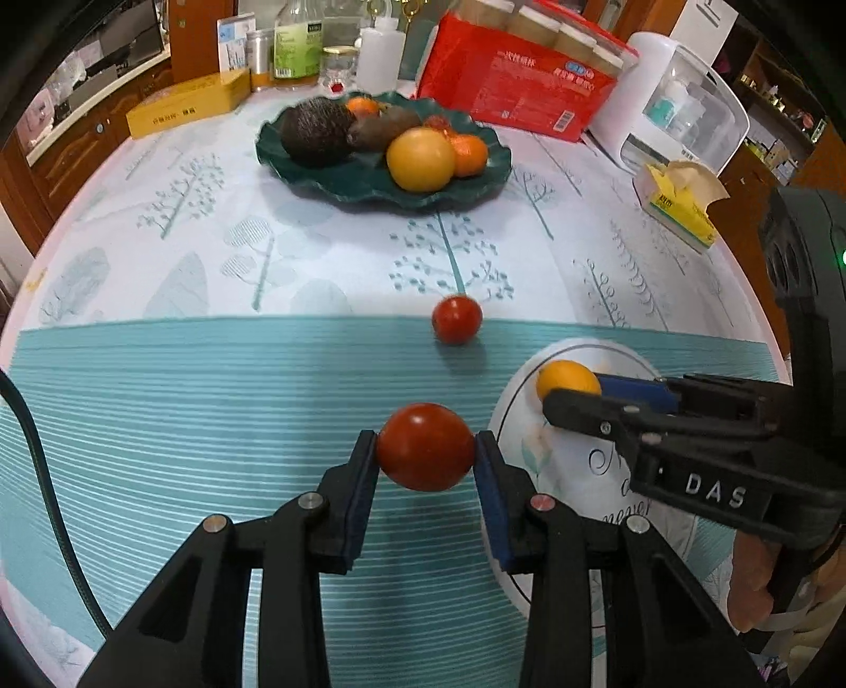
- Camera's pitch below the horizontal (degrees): 59
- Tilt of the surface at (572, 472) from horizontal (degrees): 0
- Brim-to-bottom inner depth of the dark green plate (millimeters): 20
